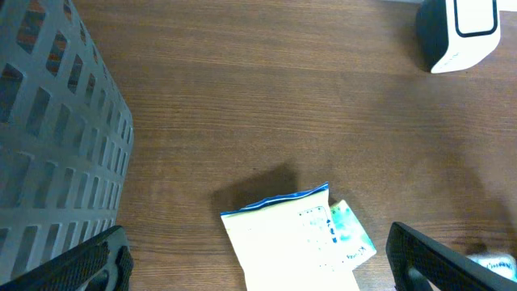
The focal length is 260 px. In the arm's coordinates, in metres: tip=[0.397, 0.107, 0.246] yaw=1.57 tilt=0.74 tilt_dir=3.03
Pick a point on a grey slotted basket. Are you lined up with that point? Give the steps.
Grey slotted basket: pixel (67, 120)
Where the gripper would land if it went straight down: (240, 227)
Gap right in the image ≈ -0.130 m
Gap up in the image ≈ 0.075 m
Image right, in the arm's axes = (cos(yaw), sin(yaw)) = (cos(1.57), sin(1.57)) = (0.001, 1.000)
Image up, in the arm's axes = (-sin(yaw), cos(yaw)) = (-1.000, 0.001)
Move = gap right × image right + gap up × image up = -0.130 × (0.001, 1.000) + 0.075 × (-1.000, 0.001) = (-0.075, -0.130) m
Goal = tip + move = (0.397, 0.107) + (-0.075, -0.130) = (0.322, -0.023) m
Distance to move = √((-0.075)² + (-0.130)²) = 0.150 m
Lined up (within 0.02 m)? 0.150 ≥ 0.02, so no
